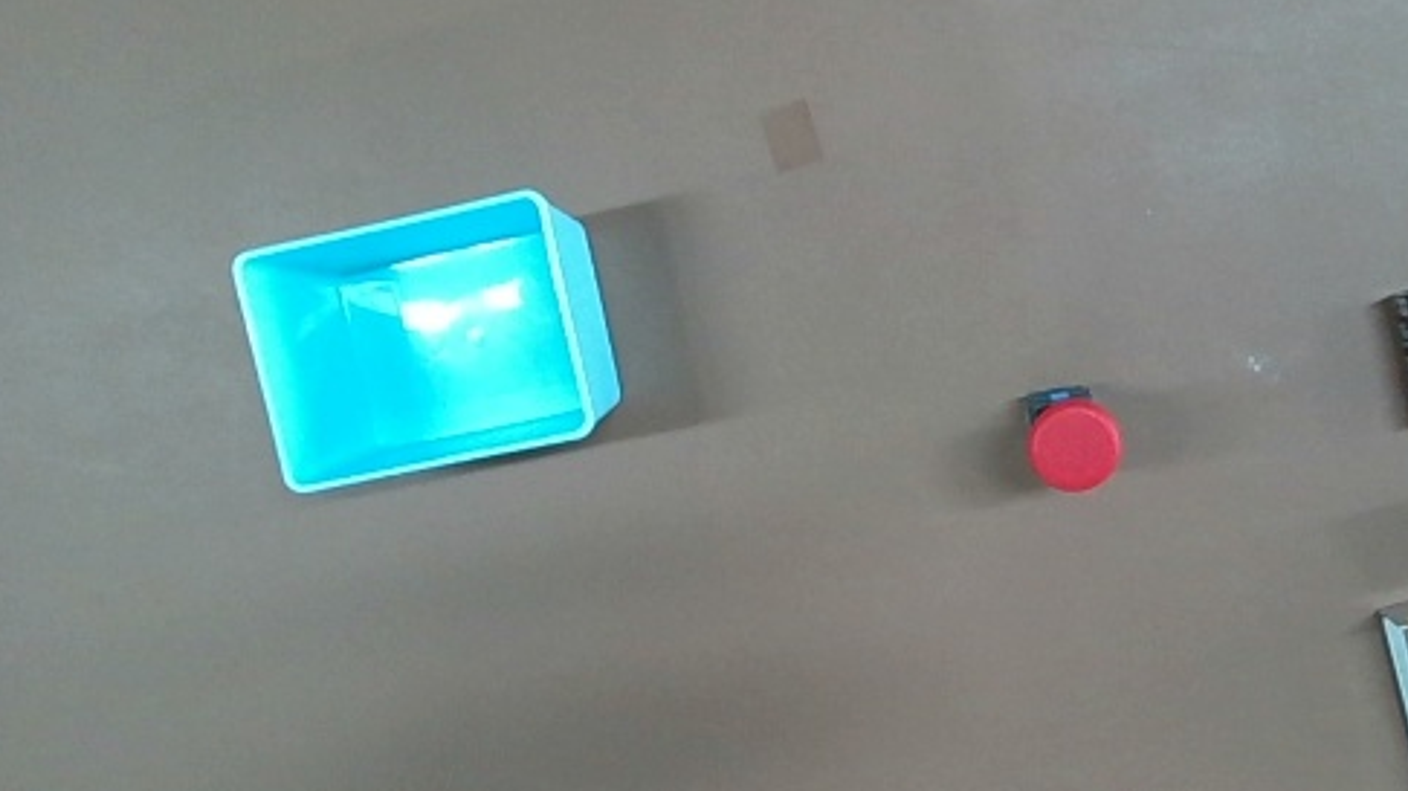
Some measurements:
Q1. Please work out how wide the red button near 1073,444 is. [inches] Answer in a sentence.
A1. The real-world width of the red button near 1073,444 is close to 1.6 in.

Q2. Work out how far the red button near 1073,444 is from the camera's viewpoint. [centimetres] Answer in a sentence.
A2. In camera coordinates, the red button near 1073,444 has a depth of 47.1 cm.

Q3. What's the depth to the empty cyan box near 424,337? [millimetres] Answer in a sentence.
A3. The distance between the lens and the empty cyan box near 424,337 is 558 mm.

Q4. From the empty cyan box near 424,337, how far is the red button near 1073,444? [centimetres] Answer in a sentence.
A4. Between the empty cyan box near 424,337 and the red button near 1073,444, the distance is 32.3 cm.

